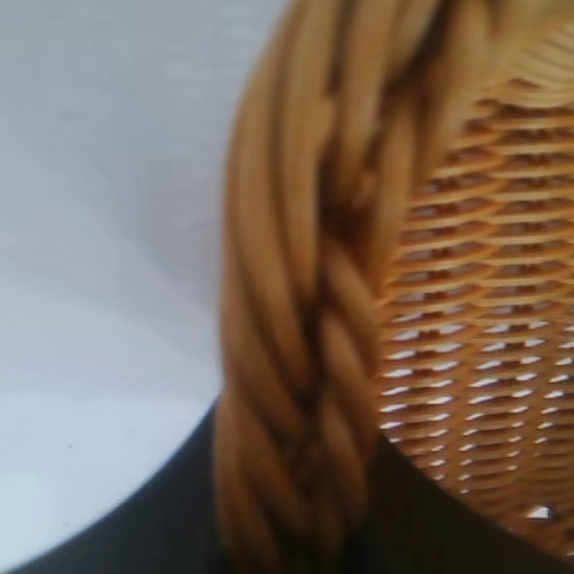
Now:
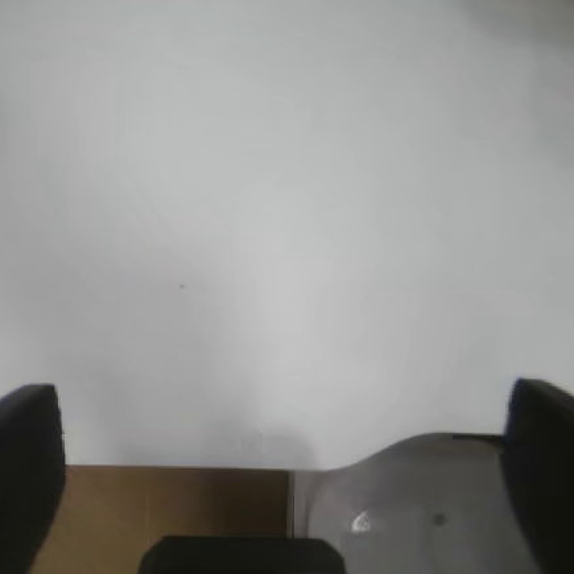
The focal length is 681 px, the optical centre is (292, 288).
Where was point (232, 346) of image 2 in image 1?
out of view
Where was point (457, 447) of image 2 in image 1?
out of view
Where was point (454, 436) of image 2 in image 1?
out of view
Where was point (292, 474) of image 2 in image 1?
out of view
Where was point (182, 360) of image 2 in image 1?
out of view
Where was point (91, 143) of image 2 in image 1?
out of view
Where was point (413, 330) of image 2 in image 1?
out of view
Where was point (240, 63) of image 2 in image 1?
out of view
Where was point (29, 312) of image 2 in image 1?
out of view
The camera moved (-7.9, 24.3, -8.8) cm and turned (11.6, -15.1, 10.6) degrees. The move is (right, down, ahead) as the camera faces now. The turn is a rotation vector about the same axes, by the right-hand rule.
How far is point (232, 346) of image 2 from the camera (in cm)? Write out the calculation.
Match in image 1: out of view, so can't triangulate
Depth ≈ 31.8 cm
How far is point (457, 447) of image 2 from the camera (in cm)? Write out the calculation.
Match in image 1: out of view, so can't triangulate
Depth ≈ 34.4 cm
